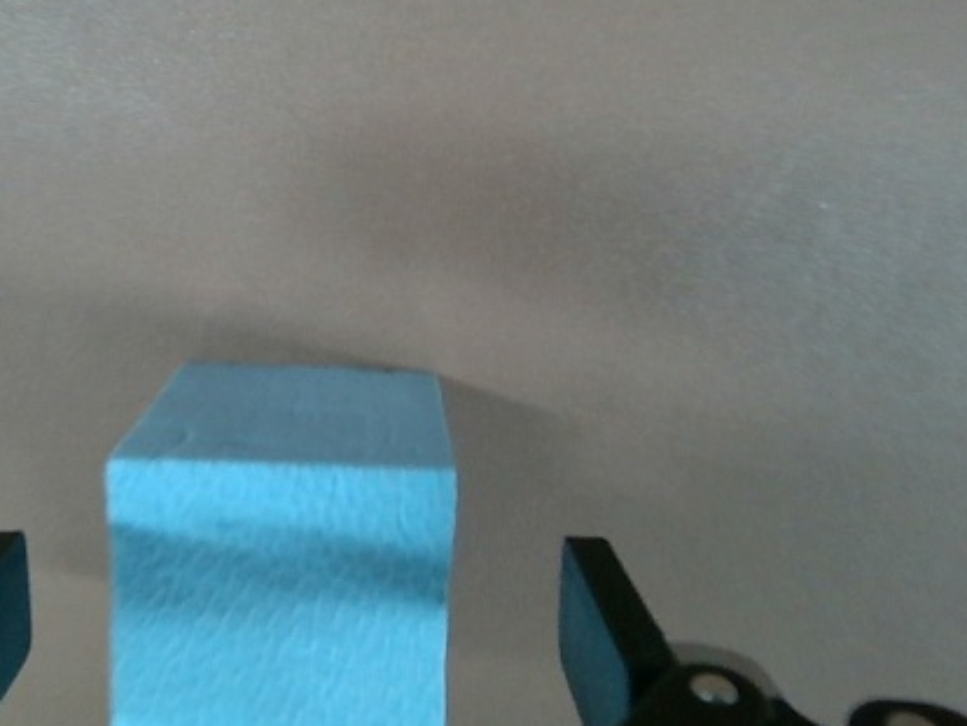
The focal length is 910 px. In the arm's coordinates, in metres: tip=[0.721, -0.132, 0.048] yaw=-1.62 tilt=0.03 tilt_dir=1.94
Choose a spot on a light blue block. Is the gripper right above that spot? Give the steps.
Light blue block: pixel (281, 612)
Going straight down, the gripper lands at: (293, 587)
Error right in the picture ≈ -0.001 m
Error up in the picture ≈ 0.001 m
Picture right, in the arm's axes = (cos(yaw), sin(yaw)) = (cos(-1.62), sin(-1.62)) = (-0.049, -0.999)
Picture up, in the arm's axes = (-sin(yaw), cos(yaw)) = (0.999, -0.049)
Move = error right × picture right + error up × picture up = -0.001 × (-0.049, -0.999) + 0.001 × (0.999, -0.049) = (0.001, 0.001) m
Target = tip + move = (0.721, -0.132) + (0.001, 0.001) = (0.722, -0.131) m
Length of the move = √(0.001² + 0.001²) = 0.001 m
Lined up (within 0.02 m)? 0.001 < 0.02, so yes
